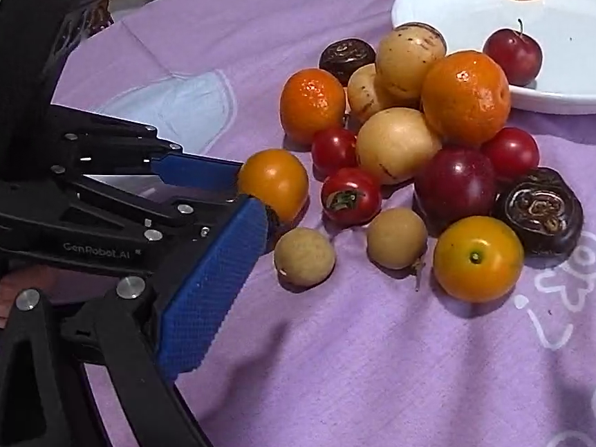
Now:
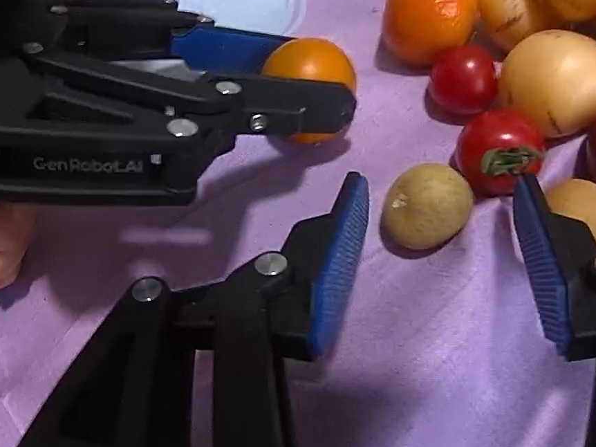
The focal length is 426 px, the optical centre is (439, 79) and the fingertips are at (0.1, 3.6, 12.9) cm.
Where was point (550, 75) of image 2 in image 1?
[379, 140]
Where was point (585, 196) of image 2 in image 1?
[401, 216]
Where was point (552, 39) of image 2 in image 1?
[384, 114]
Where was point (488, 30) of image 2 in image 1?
[354, 114]
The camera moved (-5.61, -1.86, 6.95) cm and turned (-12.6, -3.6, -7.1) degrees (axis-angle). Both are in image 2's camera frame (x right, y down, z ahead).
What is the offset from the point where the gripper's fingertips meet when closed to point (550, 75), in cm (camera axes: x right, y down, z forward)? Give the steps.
Match in image 1: (379, 140)
Lens distortion: small
Without the rotation = (379, 140) rotated by (12.6, 3.6, 7.1) degrees = (405, 40)
Shift in x = 405 − 550 = -145 px
Pixels from centre = 405 − 439 = -34 px
Depth = (focal length × move right − pixels from centre × move ahead) / shift = (426 × (-5.61) − (-34) × 6.95) / (-145) = (-2389.86 − (-236.3)) / (-145) = -2153.56 / (-145) = 14.9 cm
Right of the camera = (x − centre x) × depth / focal length = (550 − 439) × 14.9 / 426 = 3.9 cm
Down from the camera = (y − centre y) × depth / focal length = (75 − 79) × 14.9 / 426 = -0.1 cm
From the fingertips = (right, down, depth) − fingertips = (3.9, -0.1, 14.9) − (0.1, 3.6, 12.9) = (3.8, -3.7, 2.0) cm
If I closed now, would that point be between the fingertips? no
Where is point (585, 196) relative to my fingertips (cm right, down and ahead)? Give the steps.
Match in image 1: (401, 216)
Lens distortion: too large to triangulate
Depth by eye ≈ 12.3 cm
Right of the camera ≈ 4.5 cm
Down from the camera ≈ 3.6 cm
From the fingertips = (right, down, depth) − fingertips = (4.5, 3.6, 12.3) − (0.1, 3.6, 12.9) = (4.4, 0.0, -0.6) cm
If I closed now, would that point be between the fingertips? maybe
